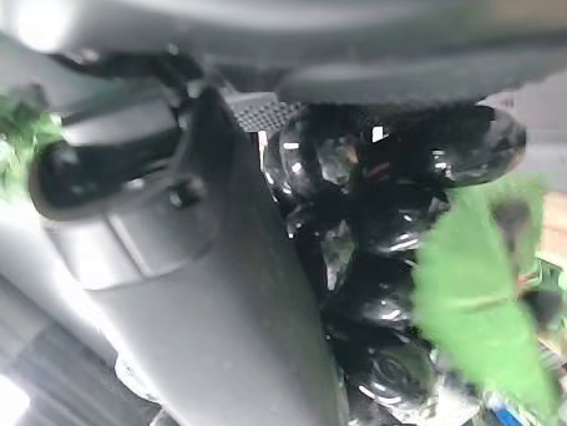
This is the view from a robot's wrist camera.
Query: Less than 12 cm between the lens and the surface at [277, 375]?
Result: Yes
Query: Straight-line distance, the surface at [277, 375] to the surface at [528, 304]?
Result: About 7.9 cm
Query: How much distance separates the camera from the surface at [450, 331]?
Result: About 9.8 cm
Query: Compute the depth of the surface at [528, 304] in camera coordinates.
Result: About 10.2 cm
Query: Is the surface at [400, 120] or is the surface at [248, 330] the farther one from the camera?
Result: The surface at [400, 120]
